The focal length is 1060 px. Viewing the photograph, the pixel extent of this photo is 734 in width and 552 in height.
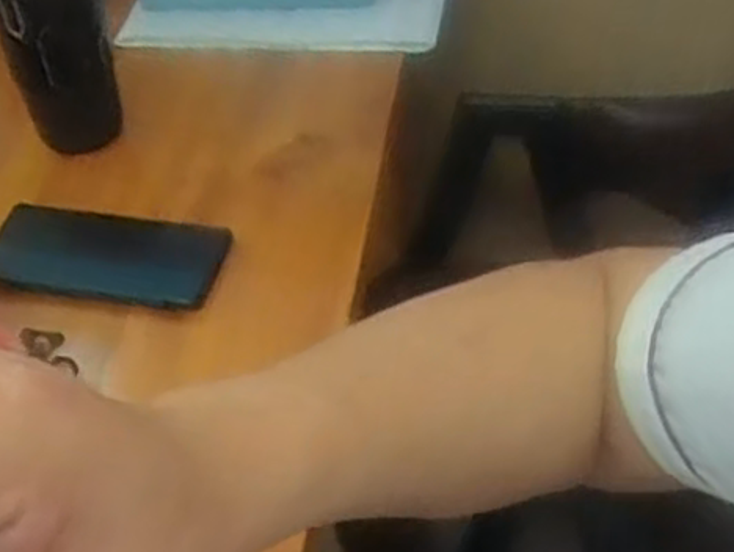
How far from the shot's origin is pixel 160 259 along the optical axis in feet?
2.420

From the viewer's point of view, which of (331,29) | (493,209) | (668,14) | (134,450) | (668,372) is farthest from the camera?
(668,14)

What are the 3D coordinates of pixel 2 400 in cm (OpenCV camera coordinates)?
(-7.9, 2.7, 23.0)

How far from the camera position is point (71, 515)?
23.4 centimetres

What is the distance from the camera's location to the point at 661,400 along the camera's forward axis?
40.1 cm

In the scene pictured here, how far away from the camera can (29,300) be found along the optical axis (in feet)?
2.355

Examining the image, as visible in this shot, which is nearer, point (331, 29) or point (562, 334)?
point (562, 334)

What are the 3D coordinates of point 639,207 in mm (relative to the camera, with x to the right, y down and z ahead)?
(297, -74, 1164)

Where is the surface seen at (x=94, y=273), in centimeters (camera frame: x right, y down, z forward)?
(-18.5, -0.1, 72.3)

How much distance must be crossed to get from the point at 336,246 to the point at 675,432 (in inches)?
16.28

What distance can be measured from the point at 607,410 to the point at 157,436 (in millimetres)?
219

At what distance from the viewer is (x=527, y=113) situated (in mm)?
1116

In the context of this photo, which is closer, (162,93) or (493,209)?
(162,93)

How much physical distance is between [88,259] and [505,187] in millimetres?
602

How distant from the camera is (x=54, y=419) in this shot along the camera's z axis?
0.236 m

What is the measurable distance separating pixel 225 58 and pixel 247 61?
0.020 m

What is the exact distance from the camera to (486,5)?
4.751 ft

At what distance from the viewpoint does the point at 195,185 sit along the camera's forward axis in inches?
33.15

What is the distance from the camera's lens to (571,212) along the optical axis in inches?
45.77

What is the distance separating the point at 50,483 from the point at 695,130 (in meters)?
0.963

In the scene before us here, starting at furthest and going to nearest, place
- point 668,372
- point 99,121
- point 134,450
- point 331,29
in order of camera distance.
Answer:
point 331,29, point 99,121, point 668,372, point 134,450

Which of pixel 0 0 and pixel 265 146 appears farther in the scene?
pixel 265 146

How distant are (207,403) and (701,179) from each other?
918mm
